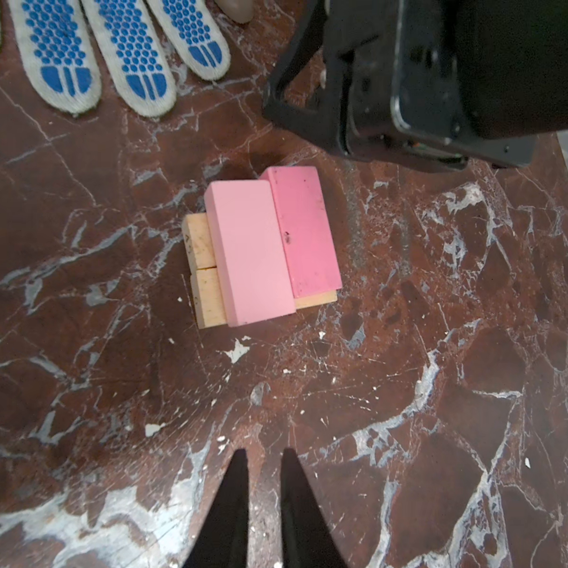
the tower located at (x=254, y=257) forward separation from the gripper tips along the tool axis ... 7.1 cm
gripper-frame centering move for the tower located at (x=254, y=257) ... 0.3 cm to the left, 3.4 cm up
